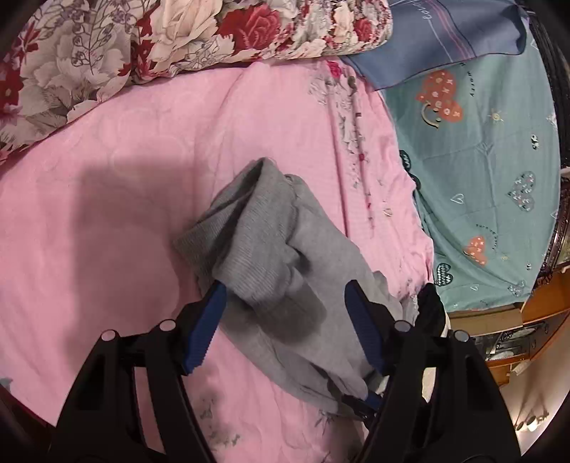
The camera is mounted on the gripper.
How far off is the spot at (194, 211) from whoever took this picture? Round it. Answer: 6in.
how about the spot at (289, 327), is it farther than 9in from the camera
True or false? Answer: False.
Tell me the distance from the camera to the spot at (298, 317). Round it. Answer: 5in.
